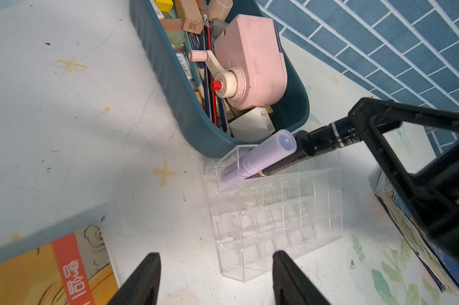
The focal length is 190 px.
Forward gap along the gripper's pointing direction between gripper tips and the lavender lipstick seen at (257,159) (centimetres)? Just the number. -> 7.2
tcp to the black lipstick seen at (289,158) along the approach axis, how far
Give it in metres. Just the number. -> 0.067
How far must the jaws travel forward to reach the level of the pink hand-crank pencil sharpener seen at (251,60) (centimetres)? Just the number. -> 14.8
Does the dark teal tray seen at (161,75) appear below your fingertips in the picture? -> No.
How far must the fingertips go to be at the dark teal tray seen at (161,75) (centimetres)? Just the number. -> 17.1
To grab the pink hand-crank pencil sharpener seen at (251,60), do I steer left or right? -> right
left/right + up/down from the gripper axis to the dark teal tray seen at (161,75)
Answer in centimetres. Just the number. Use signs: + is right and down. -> -5.8, -5.8
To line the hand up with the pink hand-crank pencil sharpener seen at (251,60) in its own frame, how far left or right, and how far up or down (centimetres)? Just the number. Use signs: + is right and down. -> 3.5, -7.2
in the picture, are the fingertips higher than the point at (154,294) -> Yes.
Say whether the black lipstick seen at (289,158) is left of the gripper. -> No.
